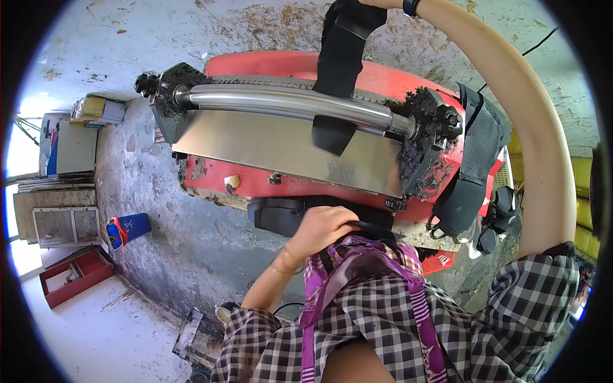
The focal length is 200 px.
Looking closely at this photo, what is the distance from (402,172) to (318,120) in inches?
6.95

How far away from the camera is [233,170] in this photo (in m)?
0.55

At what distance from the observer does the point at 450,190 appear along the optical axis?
27.8 cm

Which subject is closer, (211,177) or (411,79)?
(411,79)

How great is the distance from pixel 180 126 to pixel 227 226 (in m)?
1.11

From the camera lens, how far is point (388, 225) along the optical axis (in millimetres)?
511

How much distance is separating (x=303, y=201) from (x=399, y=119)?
0.32 meters

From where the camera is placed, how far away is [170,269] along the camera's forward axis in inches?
57.33

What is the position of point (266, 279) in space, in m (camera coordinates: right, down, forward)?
(-0.077, 0.166, 0.338)

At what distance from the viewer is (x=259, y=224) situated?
545 mm

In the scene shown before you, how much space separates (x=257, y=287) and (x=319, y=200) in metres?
0.27

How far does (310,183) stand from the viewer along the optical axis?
0.53m

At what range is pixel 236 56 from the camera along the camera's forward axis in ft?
1.67

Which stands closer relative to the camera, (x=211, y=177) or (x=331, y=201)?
(x=331, y=201)

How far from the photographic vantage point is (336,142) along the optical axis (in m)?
0.33

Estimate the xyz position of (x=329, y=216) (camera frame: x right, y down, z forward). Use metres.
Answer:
(0.036, 0.042, 0.314)

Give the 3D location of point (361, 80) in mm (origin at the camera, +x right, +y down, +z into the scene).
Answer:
(153, -311, 475)

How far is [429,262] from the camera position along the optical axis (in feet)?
3.68

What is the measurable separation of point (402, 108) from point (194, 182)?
0.63m

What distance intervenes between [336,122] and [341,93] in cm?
6.1
